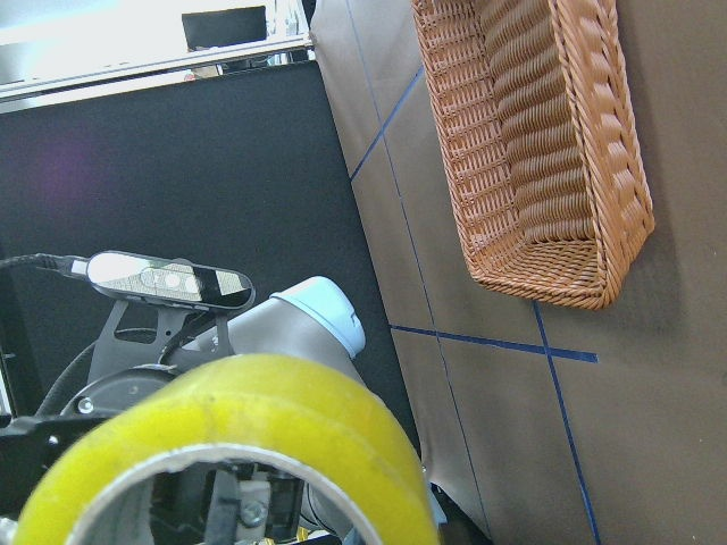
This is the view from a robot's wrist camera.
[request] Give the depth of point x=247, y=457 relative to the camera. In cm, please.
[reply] I'd estimate 11.7 cm.
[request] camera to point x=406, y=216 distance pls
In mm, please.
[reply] 990 mm, roughly.
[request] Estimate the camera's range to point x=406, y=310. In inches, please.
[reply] Somewhere near 46.1 in.
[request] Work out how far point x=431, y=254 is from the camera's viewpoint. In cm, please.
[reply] Maybe 90.6 cm.
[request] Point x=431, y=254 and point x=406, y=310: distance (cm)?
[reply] Close to 29.0 cm.
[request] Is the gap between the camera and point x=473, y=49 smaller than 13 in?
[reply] No.
